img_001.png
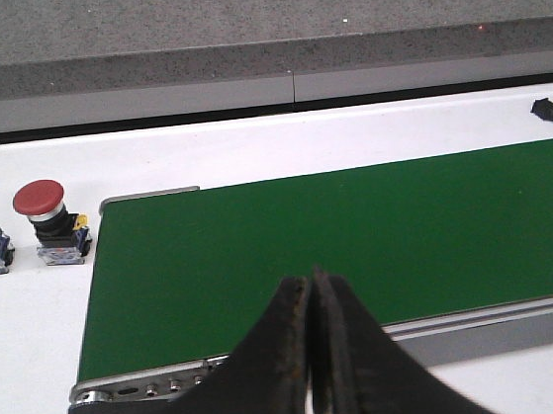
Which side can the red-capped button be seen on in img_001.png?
left

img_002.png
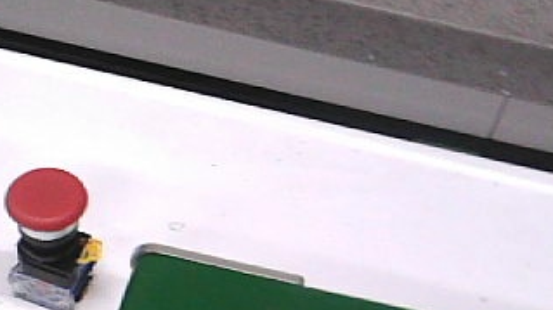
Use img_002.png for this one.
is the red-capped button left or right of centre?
left

